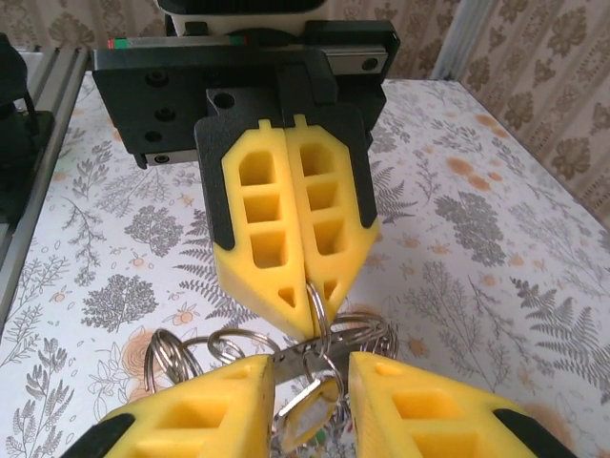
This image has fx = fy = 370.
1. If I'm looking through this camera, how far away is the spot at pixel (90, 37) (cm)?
about 63.4 cm
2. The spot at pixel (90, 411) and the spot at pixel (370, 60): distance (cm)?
about 30.4 cm
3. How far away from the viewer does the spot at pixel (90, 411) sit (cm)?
about 27.4 cm
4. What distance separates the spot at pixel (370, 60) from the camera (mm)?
about 142 mm
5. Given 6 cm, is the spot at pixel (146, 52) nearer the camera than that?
no
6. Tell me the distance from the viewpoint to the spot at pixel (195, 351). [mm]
about 316 mm
